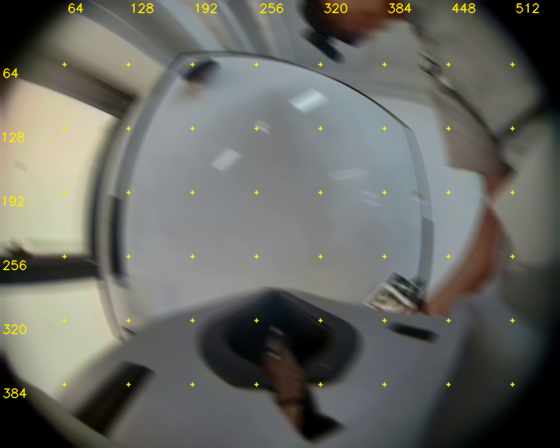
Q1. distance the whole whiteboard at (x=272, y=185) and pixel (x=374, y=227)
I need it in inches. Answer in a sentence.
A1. I'd say 12.9in.

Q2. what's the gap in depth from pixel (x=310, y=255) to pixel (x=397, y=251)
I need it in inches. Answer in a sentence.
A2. That's about 3.9in.

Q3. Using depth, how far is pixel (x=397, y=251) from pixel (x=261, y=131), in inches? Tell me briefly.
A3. ~23.6in

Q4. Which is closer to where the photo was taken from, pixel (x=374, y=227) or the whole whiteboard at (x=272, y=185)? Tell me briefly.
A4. The whole whiteboard at (x=272, y=185), it seems.

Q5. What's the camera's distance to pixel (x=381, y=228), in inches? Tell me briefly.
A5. Close to 14.4in.

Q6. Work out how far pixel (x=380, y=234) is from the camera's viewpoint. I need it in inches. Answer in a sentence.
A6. It's about 14.3in away.

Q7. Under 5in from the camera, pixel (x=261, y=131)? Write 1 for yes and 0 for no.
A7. 0

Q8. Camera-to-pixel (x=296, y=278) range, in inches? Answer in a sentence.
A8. Its depth is about 11.3in.

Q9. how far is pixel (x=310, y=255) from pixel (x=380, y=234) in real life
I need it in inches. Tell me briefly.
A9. About 10.3in.

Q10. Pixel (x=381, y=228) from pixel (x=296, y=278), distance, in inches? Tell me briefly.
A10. About 12.7in, straight-line.

